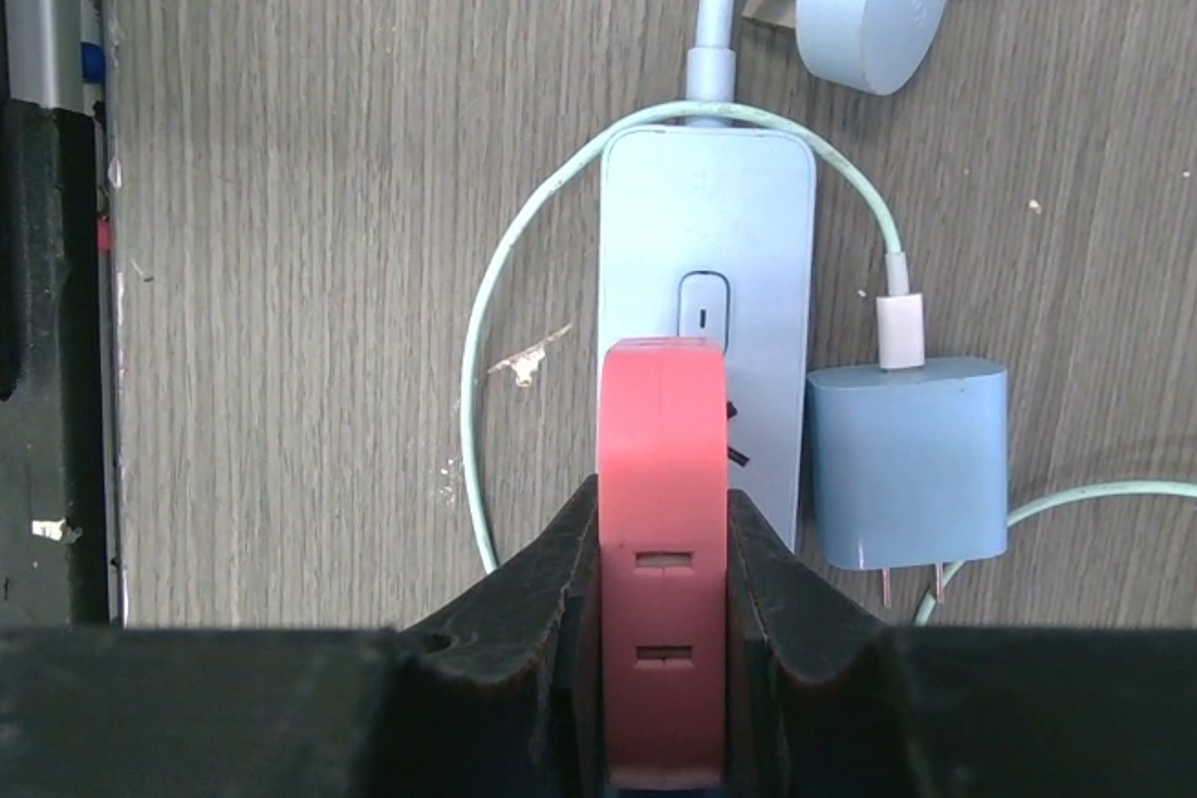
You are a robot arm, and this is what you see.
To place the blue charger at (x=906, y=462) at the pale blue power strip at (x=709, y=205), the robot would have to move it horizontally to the left in the image.
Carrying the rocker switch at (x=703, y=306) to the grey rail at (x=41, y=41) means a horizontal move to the left in the frame.
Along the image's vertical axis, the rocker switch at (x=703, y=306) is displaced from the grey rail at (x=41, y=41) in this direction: down.
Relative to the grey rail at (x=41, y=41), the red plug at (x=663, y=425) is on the right in the image.
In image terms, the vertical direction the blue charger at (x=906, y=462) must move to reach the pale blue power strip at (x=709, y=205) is up.
